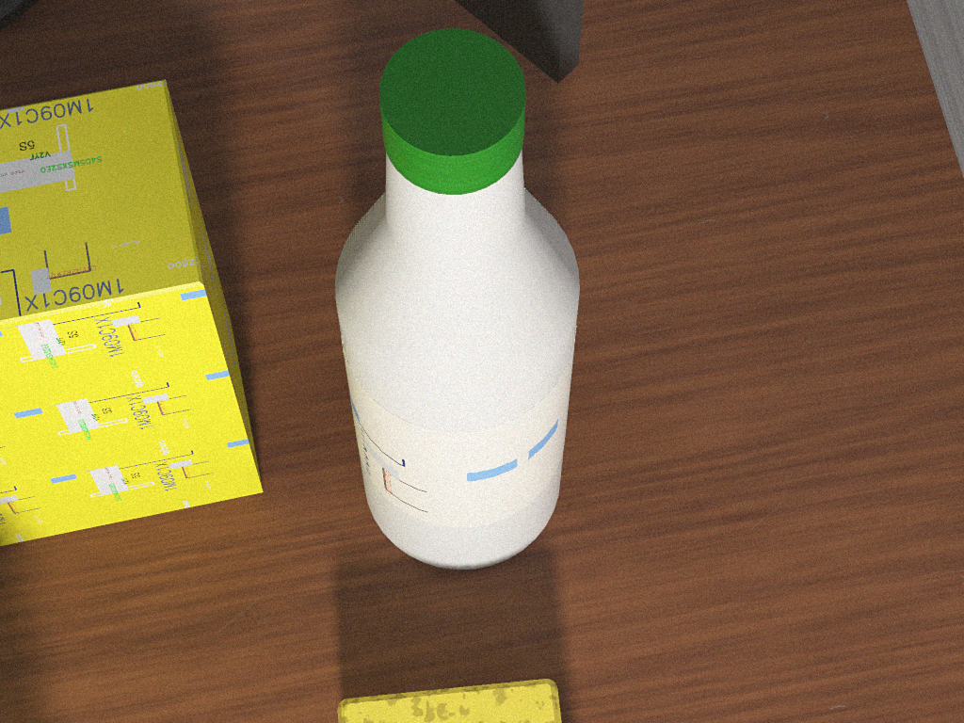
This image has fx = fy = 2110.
Query: Check: the spot at pixel (531, 416) nearer than 30 centimetres to camera?
Result: no
Query: Check: the spot at pixel (439, 450) nearer than 70 centimetres to camera?
Result: yes
Query: Check: the bottle at (457, 313) nearer than 26 centimetres to camera?
Result: no
Query: Check: the spot at pixel (74, 155) nearer than 30 centimetres to camera?
Result: no
Query: Check: the spot at pixel (93, 524) nearer than 40 centimetres to camera?
Result: no
Query: Check: the spot at pixel (618, 309) nearer than 30 centimetres to camera?
Result: no
